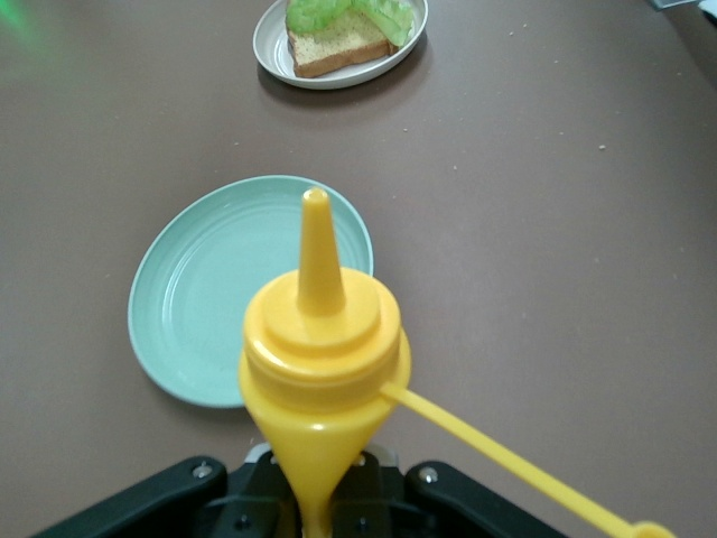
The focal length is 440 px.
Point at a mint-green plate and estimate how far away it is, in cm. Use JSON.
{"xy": [232, 241], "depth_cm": 37.9}
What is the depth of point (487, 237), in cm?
34.6
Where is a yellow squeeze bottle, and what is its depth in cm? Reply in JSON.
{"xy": [325, 336], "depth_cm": 9.7}
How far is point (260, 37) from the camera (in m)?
0.500
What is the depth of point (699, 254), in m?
0.310
